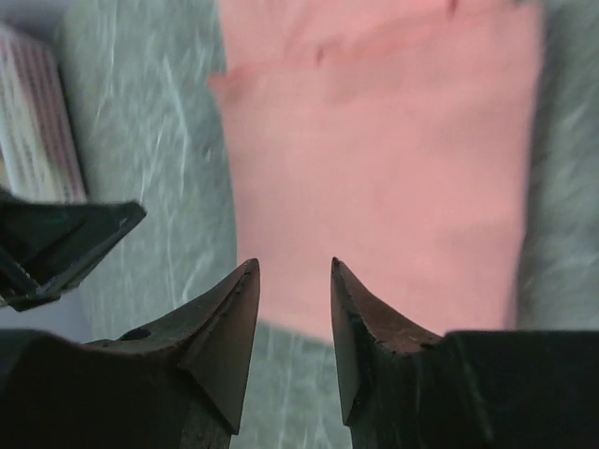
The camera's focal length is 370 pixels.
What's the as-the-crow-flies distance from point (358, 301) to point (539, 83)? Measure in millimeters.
171 millimeters.
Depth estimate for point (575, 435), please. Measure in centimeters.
2.8 centimeters.
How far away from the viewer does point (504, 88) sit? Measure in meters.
0.195 meters.
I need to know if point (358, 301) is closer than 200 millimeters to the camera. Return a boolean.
True
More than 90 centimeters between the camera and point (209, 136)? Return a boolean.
False
